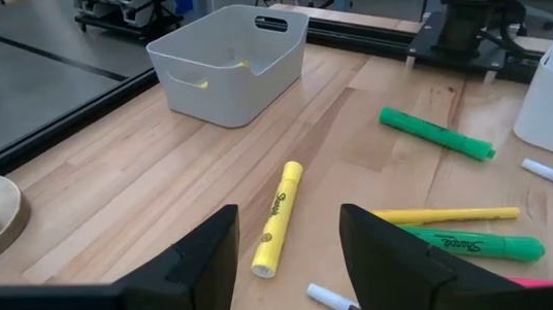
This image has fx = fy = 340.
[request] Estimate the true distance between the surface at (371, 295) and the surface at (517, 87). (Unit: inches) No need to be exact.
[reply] ~20 in
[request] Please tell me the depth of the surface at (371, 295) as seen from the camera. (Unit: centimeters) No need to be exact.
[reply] ~8 cm
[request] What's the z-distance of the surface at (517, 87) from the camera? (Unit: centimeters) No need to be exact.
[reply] ~46 cm
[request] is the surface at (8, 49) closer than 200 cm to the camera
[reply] No
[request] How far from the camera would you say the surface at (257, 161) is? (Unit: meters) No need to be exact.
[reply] ~0.35 m
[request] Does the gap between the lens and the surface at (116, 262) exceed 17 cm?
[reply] Yes
